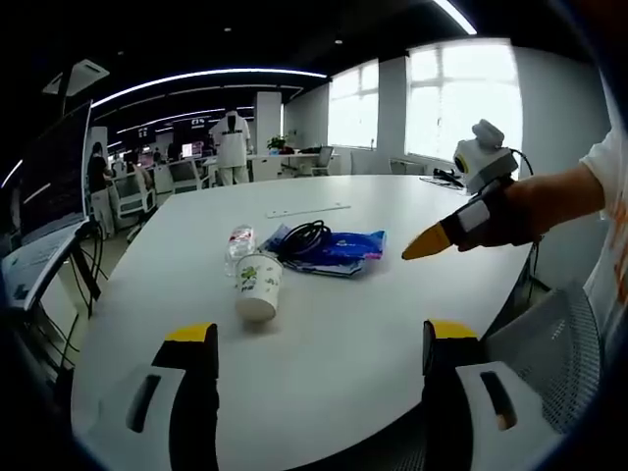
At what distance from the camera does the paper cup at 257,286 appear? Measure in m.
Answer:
0.241
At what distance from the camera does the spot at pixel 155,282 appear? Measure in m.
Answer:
0.295
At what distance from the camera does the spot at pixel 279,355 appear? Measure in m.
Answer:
0.206
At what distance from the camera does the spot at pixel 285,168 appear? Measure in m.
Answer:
3.783
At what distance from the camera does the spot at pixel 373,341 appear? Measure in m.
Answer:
0.226
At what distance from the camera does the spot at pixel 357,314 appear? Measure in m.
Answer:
0.271
